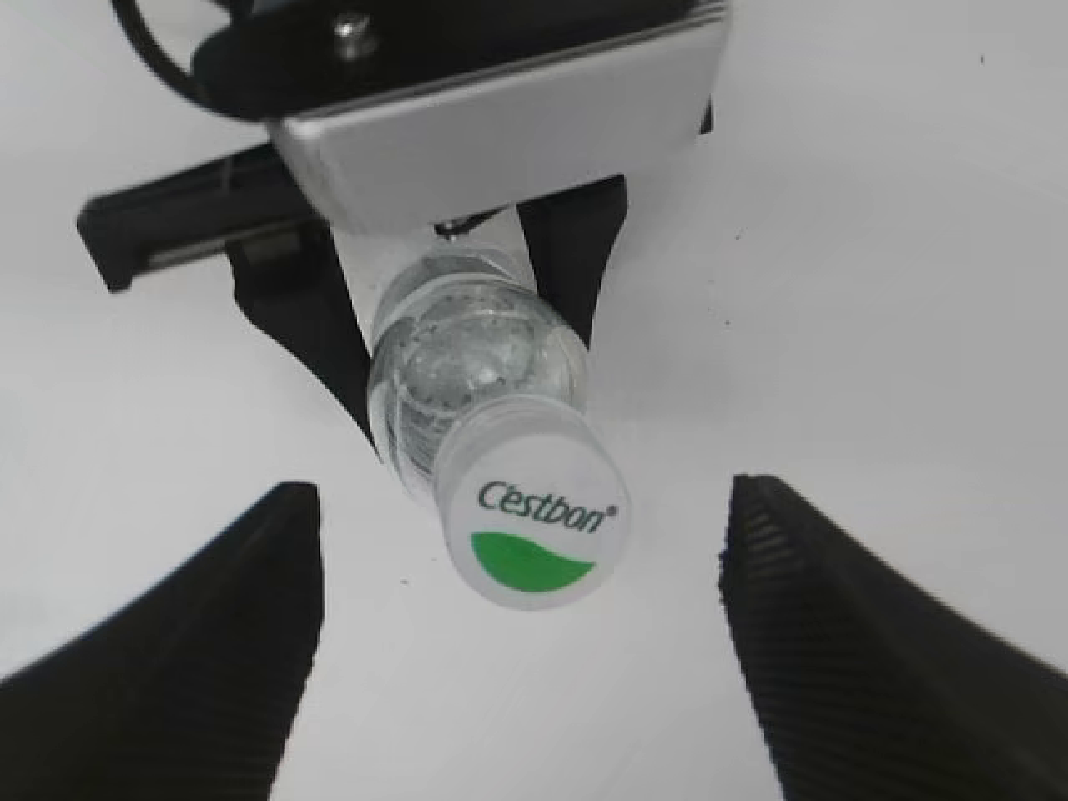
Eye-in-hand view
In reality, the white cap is 3cm wide.
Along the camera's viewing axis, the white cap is 13cm out.
